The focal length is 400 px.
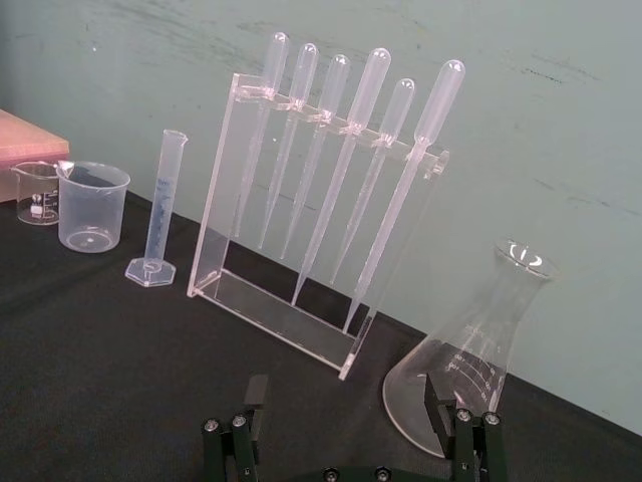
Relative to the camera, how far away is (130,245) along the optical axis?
0.387 metres

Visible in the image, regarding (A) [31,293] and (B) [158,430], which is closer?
(B) [158,430]

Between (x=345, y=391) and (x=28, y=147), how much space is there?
376mm

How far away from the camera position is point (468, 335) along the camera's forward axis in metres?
0.248

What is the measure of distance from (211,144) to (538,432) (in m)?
0.652

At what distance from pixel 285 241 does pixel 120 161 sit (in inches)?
16.63

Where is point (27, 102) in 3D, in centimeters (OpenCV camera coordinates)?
(-64.9, -31.5, 85.4)

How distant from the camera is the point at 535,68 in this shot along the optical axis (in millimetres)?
506

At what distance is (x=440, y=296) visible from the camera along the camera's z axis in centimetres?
65.7

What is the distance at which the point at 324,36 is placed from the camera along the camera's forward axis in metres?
0.594

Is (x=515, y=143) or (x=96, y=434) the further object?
(x=515, y=143)

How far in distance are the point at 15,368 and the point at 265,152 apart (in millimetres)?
518

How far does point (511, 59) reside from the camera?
512mm

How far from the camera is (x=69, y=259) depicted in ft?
1.118

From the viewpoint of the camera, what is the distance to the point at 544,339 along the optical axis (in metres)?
0.620

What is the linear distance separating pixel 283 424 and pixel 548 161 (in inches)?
19.27

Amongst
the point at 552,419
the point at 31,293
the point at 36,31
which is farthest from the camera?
the point at 36,31

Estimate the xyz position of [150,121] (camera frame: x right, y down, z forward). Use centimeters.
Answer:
(-33.4, -24.3, 75.3)

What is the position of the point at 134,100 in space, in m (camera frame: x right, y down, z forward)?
(-0.364, -0.280, 0.751)

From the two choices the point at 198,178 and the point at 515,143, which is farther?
the point at 198,178

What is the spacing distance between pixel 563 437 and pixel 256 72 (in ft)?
2.089

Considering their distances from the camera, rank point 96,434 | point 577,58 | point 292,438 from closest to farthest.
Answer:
point 96,434, point 292,438, point 577,58

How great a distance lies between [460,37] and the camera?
0.526m
